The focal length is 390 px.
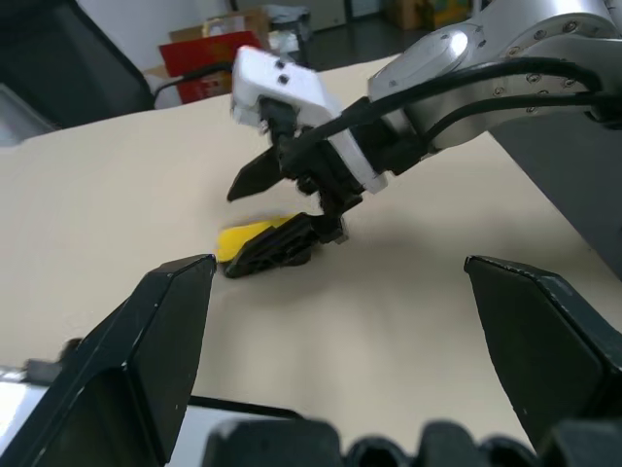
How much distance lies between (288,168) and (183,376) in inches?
6.66

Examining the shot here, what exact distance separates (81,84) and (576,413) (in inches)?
43.35

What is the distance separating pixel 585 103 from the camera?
0.196 m

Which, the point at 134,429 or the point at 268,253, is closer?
the point at 134,429

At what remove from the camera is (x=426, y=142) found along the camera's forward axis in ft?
0.745

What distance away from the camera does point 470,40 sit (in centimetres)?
20.3

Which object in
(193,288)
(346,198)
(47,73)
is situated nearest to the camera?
(193,288)

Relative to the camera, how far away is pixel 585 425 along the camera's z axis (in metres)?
0.050

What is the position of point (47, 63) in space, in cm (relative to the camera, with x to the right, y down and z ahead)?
(-60.4, -39.4, 86.9)

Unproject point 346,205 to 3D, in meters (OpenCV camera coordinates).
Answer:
(0.024, -0.020, 0.261)

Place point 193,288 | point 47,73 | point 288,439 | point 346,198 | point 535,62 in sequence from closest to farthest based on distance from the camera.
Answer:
point 288,439 → point 193,288 → point 535,62 → point 346,198 → point 47,73

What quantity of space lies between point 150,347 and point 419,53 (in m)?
0.210

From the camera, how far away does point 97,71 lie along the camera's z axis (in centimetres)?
90.3

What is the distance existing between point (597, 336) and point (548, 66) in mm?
170

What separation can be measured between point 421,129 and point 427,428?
19.7 cm

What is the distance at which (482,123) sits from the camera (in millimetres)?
222

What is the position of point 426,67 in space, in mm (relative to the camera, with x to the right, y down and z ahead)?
(62, -90, 206)

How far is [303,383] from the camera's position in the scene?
0.236m

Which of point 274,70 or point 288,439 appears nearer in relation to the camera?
point 288,439

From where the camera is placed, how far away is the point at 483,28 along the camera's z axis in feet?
0.661

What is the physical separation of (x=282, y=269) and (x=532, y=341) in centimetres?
23.6

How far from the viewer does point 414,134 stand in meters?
0.228

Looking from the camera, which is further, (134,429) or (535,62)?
(535,62)
